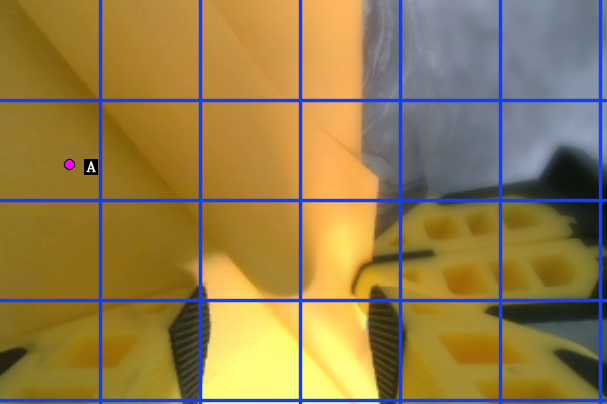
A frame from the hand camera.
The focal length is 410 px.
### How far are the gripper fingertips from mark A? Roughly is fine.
6 cm.

